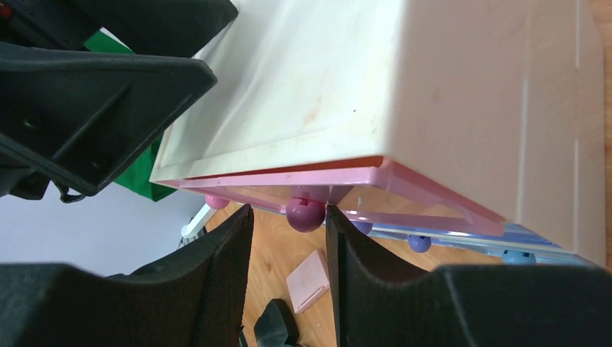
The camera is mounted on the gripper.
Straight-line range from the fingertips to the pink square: 28.5 centimeters.
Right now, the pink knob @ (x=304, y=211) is 0.7 centimeters from the gripper tips.
